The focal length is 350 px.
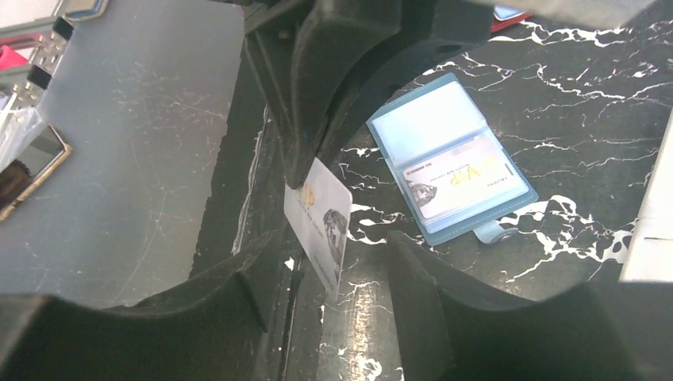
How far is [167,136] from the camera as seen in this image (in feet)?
1.499

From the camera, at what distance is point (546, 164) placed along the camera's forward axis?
310mm

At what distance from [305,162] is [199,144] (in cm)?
31.9

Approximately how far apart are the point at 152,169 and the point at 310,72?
0.402 meters

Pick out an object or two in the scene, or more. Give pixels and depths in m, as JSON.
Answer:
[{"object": "bench", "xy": [571, 95], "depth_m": 0.327}]

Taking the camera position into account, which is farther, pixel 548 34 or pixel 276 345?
pixel 548 34

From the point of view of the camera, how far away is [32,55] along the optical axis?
62.7 centimetres

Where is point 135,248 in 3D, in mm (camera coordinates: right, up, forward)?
(-238, -65, 403)

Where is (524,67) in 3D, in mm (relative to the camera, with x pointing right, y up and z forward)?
(194, 131, 352)

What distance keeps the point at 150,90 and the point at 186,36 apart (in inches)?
3.98

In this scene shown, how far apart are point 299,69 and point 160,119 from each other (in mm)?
436

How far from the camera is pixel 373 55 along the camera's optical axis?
0.114 metres

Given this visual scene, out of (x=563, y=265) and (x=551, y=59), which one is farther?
(x=551, y=59)

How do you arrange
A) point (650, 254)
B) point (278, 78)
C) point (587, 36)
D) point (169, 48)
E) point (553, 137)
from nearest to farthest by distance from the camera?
point (278, 78)
point (650, 254)
point (553, 137)
point (587, 36)
point (169, 48)

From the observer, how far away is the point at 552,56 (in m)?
0.347

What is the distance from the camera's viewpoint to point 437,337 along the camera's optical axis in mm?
70

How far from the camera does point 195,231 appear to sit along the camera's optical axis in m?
0.388

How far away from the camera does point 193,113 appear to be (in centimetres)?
45.9
